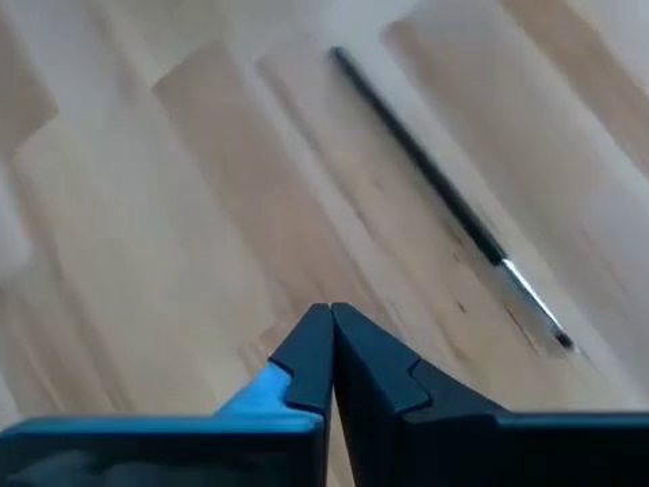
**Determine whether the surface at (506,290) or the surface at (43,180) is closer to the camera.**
Depth-wise, of the surface at (506,290) and the surface at (43,180), the nearer is the surface at (506,290).

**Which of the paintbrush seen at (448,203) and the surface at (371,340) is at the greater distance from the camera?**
Seen from the camera, of the paintbrush seen at (448,203) and the surface at (371,340) the further one is the paintbrush seen at (448,203).

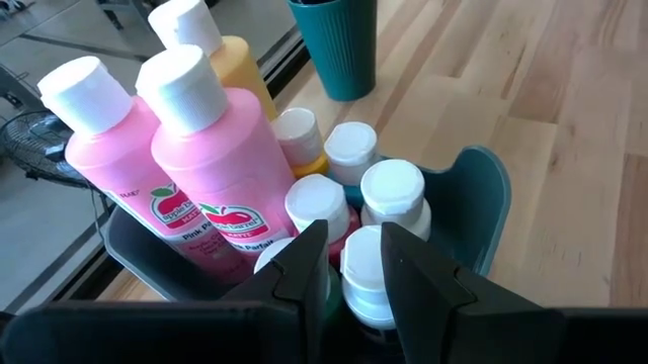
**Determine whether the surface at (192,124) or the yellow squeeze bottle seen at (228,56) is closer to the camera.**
Depth-wise, of the surface at (192,124) and the yellow squeeze bottle seen at (228,56), the nearer is the surface at (192,124).

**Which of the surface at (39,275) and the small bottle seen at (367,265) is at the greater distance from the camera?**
Seen from the camera, of the surface at (39,275) and the small bottle seen at (367,265) the further one is the surface at (39,275).

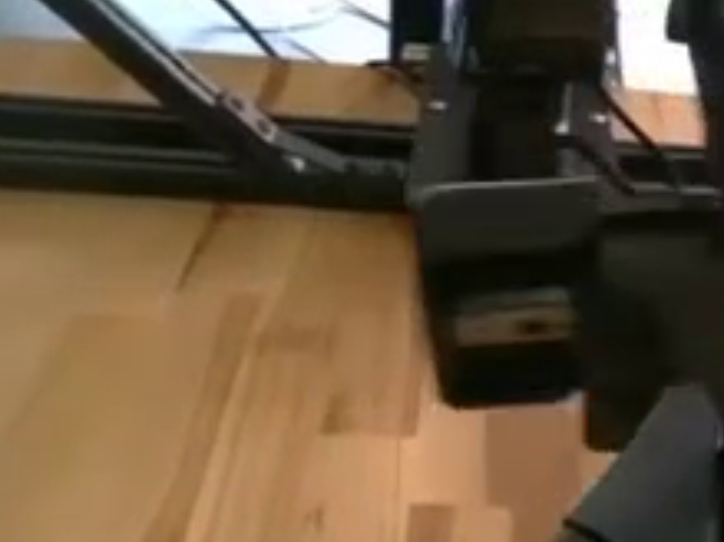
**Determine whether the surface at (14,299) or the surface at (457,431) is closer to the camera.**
Depth-wise, of the surface at (14,299) and the surface at (457,431), the nearer is the surface at (457,431).

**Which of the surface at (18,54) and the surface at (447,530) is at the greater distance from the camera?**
Seen from the camera, of the surface at (18,54) and the surface at (447,530) the further one is the surface at (18,54).

